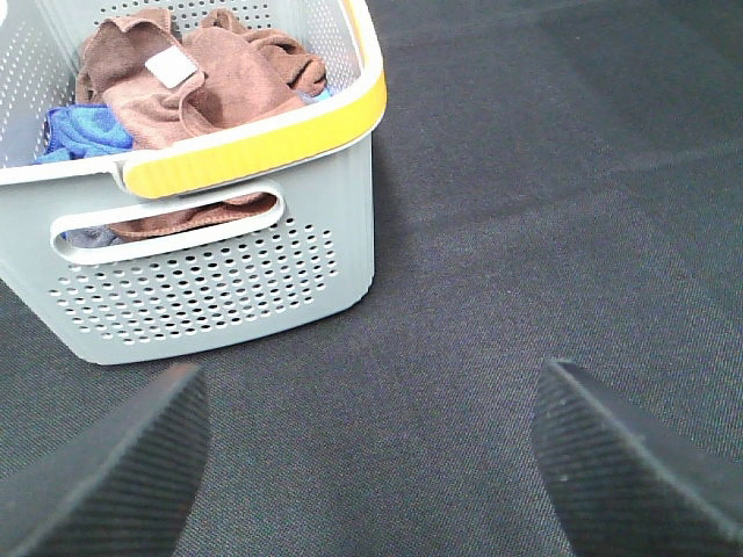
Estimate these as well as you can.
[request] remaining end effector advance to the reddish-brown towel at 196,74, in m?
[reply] 0.408 metres.
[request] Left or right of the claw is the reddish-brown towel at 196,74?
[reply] Left.
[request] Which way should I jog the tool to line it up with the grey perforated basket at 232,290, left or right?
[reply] Left.
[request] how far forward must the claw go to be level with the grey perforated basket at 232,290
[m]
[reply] 0.238 metres.
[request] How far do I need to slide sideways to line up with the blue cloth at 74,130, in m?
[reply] Left by 0.235 metres.
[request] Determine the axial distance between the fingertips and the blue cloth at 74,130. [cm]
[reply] 37.8 centimetres.
